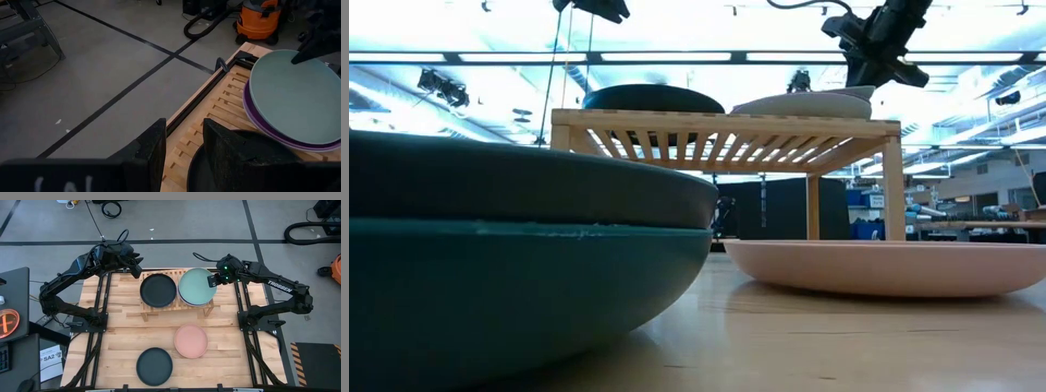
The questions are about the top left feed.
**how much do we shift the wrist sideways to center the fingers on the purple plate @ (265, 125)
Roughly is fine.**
right 16 centimetres

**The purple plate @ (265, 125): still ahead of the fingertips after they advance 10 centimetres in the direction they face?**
yes

